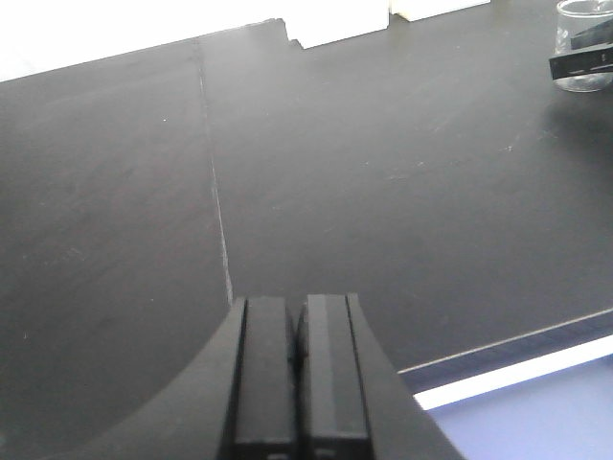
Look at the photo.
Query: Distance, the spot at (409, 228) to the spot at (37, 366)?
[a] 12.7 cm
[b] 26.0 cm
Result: [b]
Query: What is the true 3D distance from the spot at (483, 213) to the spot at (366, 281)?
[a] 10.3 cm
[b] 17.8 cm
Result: [a]
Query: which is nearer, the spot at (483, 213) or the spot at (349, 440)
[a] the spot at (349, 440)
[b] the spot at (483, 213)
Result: [a]
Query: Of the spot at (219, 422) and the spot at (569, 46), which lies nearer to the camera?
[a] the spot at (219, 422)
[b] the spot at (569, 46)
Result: [a]
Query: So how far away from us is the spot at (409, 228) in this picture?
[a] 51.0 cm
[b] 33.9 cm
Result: [b]
